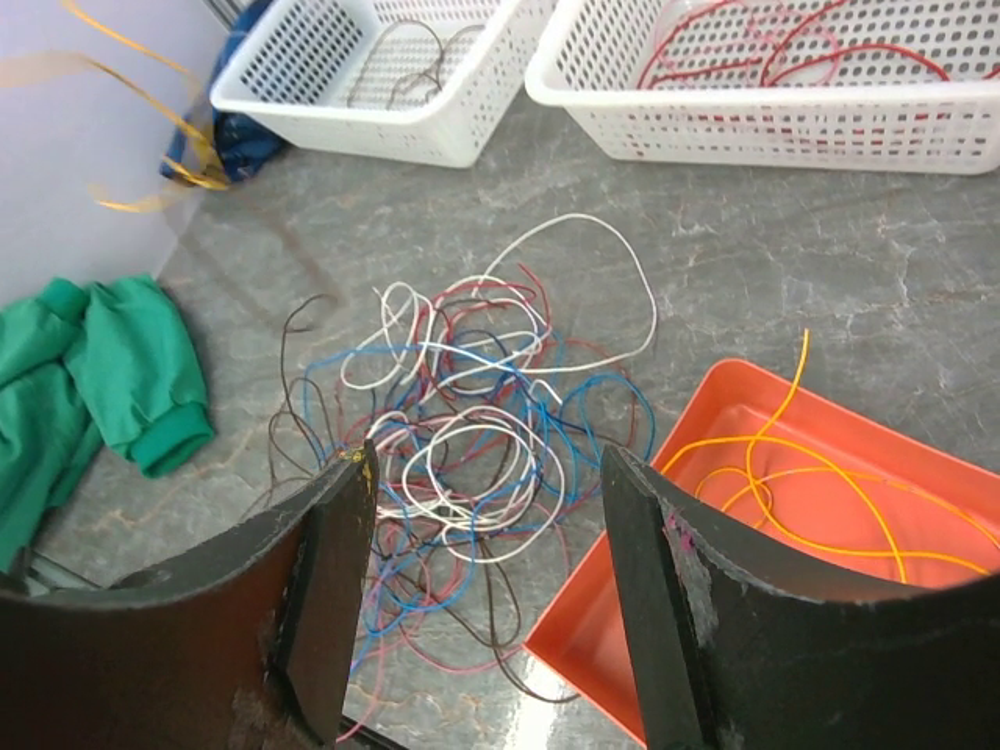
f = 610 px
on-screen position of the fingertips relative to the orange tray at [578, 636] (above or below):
above
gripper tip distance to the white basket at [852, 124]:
35.7 cm
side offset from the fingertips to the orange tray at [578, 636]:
5.1 cm right
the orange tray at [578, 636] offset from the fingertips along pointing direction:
3.7 cm
